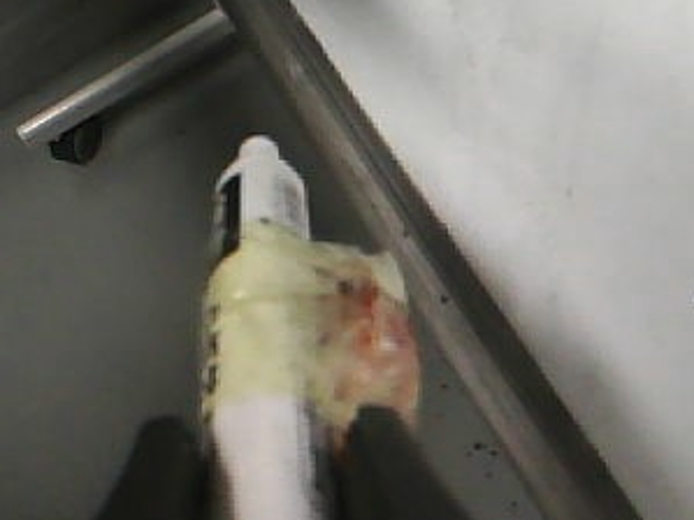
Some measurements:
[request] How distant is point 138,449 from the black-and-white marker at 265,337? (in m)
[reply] About 0.025 meters
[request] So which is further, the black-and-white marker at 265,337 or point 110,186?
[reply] Point 110,186
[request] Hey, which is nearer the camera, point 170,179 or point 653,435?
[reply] Point 653,435
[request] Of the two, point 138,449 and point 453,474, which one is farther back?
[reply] Point 453,474
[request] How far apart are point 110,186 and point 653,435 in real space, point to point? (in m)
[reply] About 1.221 meters
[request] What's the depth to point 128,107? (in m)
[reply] About 1.431 meters
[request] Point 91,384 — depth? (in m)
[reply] About 1.281 meters
